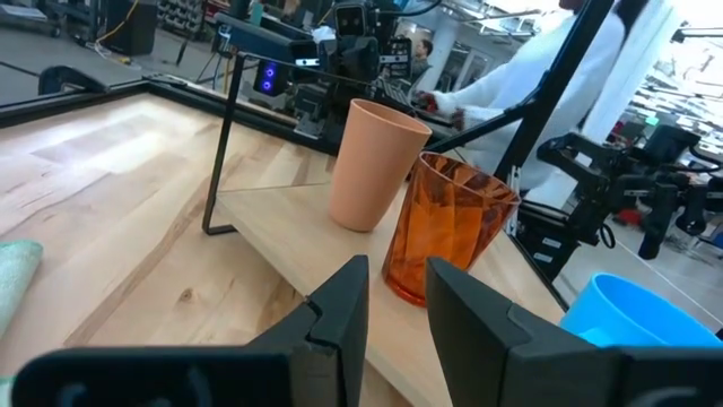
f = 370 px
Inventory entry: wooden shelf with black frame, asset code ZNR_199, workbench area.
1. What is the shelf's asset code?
The shelf's asset code is ZNR_199.
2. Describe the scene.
Two cups, one peach and opaque and one amber and see-through, stand on a small wooden shelf with a black metal frame on a wooden tabletop. A blue container is at the right, and black gripper fingers are in the foreground. Behind them is a busy workshop-like space with robotic equipment and people.
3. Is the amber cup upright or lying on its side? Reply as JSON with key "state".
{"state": "upright"}
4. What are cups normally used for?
Holding drinks
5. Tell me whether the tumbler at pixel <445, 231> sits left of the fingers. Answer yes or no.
no
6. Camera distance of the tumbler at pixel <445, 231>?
30.0 cm
